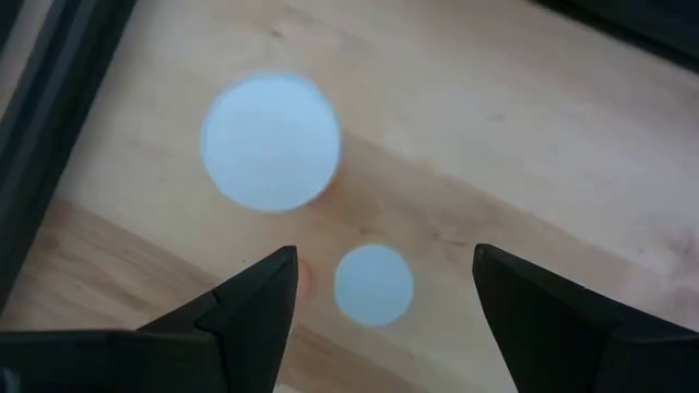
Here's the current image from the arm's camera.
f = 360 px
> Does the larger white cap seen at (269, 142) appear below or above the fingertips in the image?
above
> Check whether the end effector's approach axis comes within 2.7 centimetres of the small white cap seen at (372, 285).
yes
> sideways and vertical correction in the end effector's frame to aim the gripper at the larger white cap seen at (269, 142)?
left: 3.7 centimetres, up: 3.4 centimetres
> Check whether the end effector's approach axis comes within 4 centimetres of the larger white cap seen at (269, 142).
no
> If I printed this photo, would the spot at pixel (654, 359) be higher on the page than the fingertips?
no
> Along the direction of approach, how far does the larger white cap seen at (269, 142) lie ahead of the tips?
approx. 1.5 centimetres
